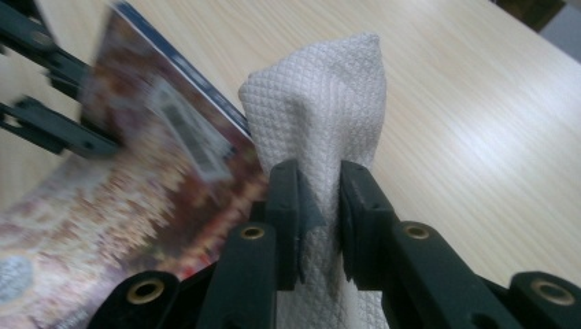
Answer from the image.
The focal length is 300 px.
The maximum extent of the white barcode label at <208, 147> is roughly 4.8 cm.
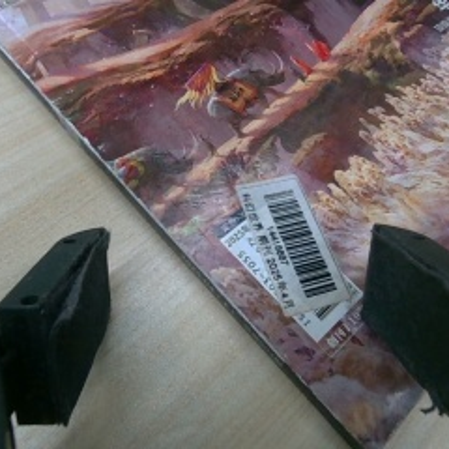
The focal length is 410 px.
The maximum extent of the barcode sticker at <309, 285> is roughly 3.9 cm.
